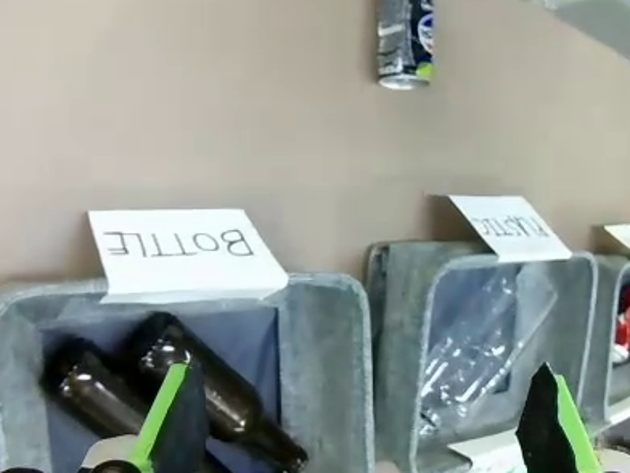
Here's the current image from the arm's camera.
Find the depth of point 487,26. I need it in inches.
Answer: 26.3 in
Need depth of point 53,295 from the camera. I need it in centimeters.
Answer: 34.4 cm
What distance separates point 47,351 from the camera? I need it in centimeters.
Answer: 40.6 cm
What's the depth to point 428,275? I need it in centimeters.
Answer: 50.3 cm
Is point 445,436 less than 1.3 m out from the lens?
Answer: Yes
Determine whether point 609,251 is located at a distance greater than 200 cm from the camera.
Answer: No
